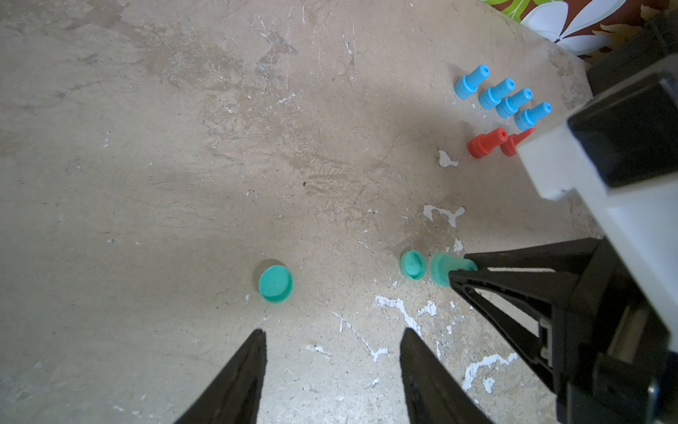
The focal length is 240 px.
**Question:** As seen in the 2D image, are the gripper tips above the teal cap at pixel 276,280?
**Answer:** No.

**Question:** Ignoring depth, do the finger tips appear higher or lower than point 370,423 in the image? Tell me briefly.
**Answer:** In the image, the finger tips appear higher than point 370,423.

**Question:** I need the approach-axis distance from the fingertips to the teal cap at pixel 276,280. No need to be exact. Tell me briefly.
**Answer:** Close to 8 cm.

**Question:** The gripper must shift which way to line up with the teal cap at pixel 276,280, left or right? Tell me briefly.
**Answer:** left

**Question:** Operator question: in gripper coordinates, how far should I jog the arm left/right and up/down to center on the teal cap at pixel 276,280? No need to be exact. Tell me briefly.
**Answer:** Move 5 cm left and 4 cm down.

